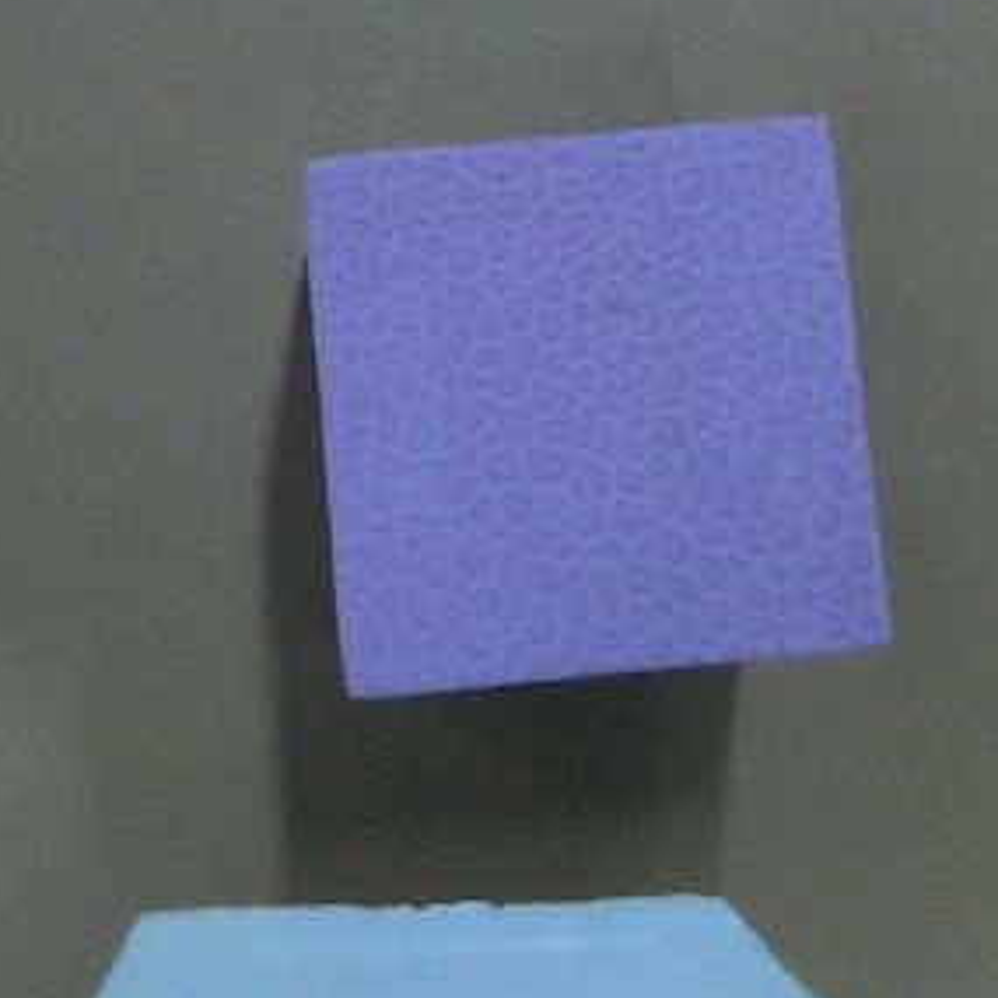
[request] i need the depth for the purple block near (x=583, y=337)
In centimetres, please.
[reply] Roughly 18.3 cm.
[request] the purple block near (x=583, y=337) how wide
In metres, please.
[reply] It measures about 0.060 m.
